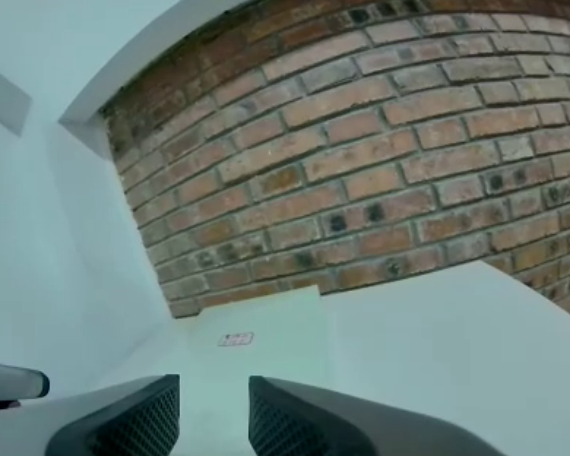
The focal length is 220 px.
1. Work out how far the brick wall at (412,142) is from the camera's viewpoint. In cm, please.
About 42.5 cm from the camera.
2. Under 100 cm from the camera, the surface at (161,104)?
Yes
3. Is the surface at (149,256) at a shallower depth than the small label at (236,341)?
No
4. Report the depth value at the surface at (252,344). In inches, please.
10.0 in or so.
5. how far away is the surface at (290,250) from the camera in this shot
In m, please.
0.483 m, roughly.
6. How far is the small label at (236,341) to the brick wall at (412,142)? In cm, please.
It comes to 47.3 cm.
